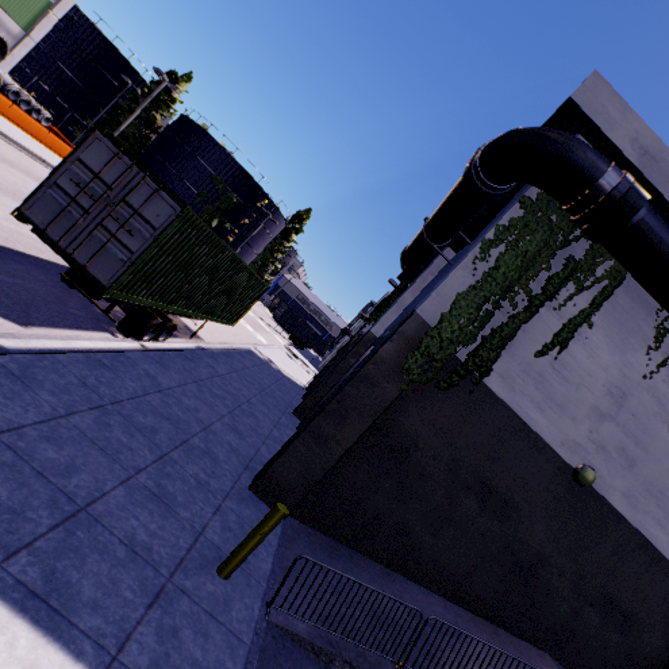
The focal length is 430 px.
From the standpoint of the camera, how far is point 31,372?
6.58 m

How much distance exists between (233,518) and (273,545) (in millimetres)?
903

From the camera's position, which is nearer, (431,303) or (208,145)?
(431,303)

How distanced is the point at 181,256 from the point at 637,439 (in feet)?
36.8

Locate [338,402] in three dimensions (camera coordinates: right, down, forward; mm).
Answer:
(109, 1398, 8706)

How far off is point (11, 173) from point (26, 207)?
1205 cm

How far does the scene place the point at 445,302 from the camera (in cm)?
879

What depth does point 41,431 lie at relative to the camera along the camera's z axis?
18.3 ft

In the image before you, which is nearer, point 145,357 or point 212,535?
point 212,535

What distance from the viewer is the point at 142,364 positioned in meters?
10.2

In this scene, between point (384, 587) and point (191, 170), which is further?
point (191, 170)

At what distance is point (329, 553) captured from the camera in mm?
8378

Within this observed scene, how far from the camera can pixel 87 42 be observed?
55596 millimetres

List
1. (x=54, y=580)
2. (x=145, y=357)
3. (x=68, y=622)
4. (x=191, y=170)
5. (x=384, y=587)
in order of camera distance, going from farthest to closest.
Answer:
(x=191, y=170) > (x=145, y=357) > (x=384, y=587) > (x=54, y=580) > (x=68, y=622)

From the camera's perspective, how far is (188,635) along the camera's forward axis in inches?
173

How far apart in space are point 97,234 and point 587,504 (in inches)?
463

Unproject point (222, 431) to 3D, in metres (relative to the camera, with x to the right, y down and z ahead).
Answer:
(-2.63, 2.35, 10.33)

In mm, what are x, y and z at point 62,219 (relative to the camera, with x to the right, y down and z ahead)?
(-5154, -2150, 8856)

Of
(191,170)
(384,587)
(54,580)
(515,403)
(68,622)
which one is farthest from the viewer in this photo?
(191,170)

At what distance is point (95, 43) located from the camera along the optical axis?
55860 mm

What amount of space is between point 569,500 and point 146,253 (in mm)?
10416

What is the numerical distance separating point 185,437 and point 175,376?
9.91ft

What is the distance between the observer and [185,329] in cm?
1825
